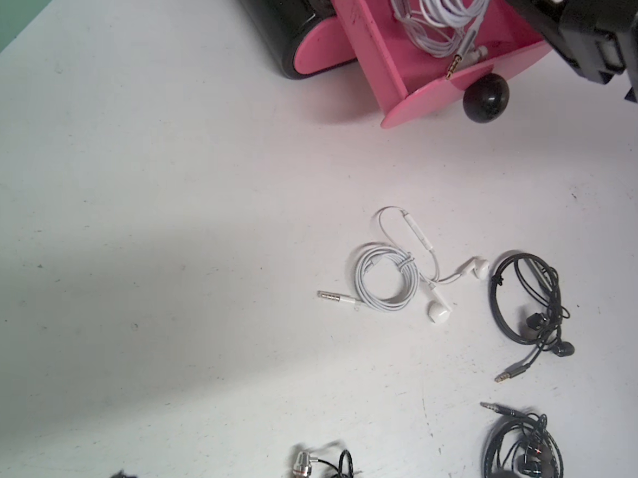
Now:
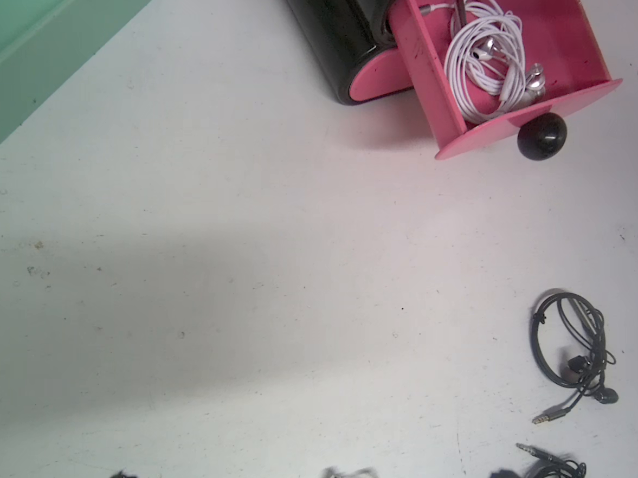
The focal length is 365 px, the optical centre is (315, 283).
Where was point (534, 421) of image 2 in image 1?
[496, 380]
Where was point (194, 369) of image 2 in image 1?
[151, 361]
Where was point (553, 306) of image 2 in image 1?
[510, 267]
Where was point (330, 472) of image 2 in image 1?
[298, 448]
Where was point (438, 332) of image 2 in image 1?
[399, 302]
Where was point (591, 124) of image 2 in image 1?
[537, 90]
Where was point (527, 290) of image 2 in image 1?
[485, 254]
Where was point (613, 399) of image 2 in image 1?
[570, 351]
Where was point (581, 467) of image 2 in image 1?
[542, 418]
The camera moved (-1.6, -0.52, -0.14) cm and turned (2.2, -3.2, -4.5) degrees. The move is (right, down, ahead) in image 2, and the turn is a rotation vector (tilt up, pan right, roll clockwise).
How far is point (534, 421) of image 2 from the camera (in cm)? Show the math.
Same point in image 1: (496, 380)
Lens distortion: small, but non-square pixels can throw off triangulation
Depth by eye ≈ 29.8 cm
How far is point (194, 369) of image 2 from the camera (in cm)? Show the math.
Same point in image 1: (151, 361)
Lens distortion: small
Without the rotation = (151, 361) rotated by (-2.2, 3.2, 4.5) degrees = (168, 362)
Shift in x = 168 - 194 = -26 px
Pixels from centre = 168 - 315 = -147 px
Depth = (focal length × move right - pixels from centre × move ahead) / shift = (365 × (-1.6) - (-147) × (-0.14)) / (-26) = (-584 - 20.58) / (-26) = -604.58 / (-26) = 23.3 cm
